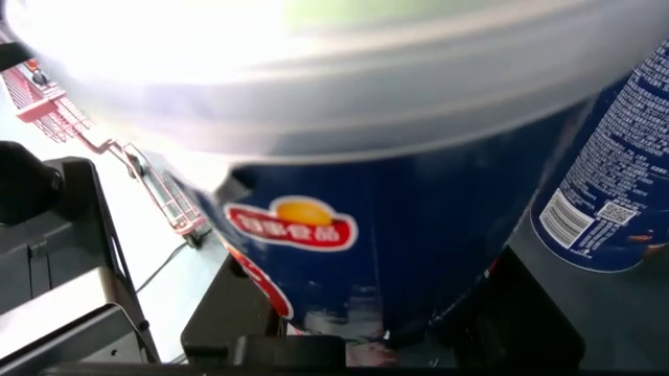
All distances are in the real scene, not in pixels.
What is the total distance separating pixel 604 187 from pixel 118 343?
17.43 inches

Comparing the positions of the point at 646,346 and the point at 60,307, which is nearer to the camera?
the point at 646,346

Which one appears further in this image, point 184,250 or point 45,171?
point 184,250

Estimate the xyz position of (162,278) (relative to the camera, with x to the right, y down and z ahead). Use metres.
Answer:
(-0.611, 0.322, 1.220)

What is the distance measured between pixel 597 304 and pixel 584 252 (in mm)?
29

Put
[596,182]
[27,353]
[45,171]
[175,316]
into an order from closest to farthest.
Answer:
1. [596,182]
2. [27,353]
3. [45,171]
4. [175,316]

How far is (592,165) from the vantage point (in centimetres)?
16.5

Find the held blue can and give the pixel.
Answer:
(397, 240)

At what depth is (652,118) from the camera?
0.431 feet

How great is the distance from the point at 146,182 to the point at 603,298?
5.111ft

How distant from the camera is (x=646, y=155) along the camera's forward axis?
0.142 meters

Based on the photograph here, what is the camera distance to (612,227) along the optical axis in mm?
177

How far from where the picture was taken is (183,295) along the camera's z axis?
1.176 meters

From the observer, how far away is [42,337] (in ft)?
1.152

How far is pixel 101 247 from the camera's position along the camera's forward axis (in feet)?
1.339

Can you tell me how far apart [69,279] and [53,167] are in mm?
180

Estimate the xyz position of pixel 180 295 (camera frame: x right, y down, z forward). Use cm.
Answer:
(-52.7, 36.8, 117.7)

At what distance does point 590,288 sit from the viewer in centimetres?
19.5
